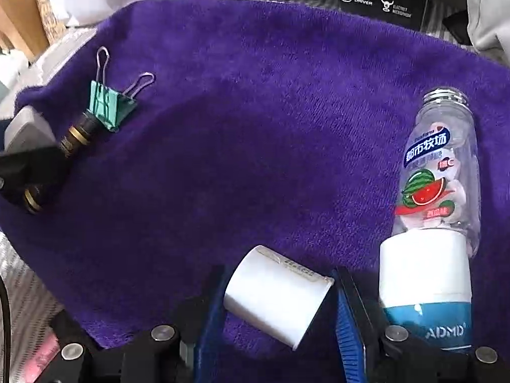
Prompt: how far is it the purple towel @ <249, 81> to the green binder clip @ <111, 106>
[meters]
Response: 0.093m.

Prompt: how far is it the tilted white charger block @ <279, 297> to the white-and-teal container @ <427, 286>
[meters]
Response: 0.049m.

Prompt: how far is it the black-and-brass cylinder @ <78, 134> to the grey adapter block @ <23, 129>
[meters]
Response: 0.053m.

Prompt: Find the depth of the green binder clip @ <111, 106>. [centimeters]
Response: 17.6cm.

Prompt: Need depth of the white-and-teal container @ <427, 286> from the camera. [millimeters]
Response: 88mm.

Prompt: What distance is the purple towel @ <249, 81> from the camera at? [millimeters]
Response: 187mm.

